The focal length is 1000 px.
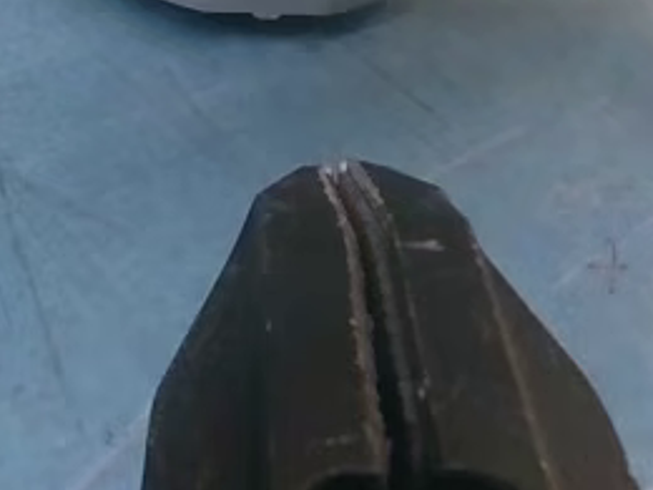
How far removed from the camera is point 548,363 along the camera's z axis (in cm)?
7.4

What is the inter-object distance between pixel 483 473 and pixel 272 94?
0.148m

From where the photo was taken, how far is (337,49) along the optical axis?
0.710 ft

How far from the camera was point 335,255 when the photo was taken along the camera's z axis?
0.079m

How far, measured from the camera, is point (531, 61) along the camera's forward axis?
22.1 centimetres

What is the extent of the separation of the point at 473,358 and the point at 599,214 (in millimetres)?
126

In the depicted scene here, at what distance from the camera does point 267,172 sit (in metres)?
0.186

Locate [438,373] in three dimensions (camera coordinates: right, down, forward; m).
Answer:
(0.007, 0.008, 0.069)

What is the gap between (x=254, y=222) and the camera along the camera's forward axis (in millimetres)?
86

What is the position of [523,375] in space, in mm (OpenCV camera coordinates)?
(13, 9, 71)

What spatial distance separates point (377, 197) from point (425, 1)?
0.159 metres

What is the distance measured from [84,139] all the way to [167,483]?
0.426ft

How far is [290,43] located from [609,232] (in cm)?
7.8

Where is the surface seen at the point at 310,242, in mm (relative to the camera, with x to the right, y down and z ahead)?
(-1, 0, 81)

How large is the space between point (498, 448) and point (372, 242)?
22 millimetres

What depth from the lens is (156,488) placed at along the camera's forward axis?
0.219 feet

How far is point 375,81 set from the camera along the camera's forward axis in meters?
0.209

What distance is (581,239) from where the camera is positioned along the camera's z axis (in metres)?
0.184
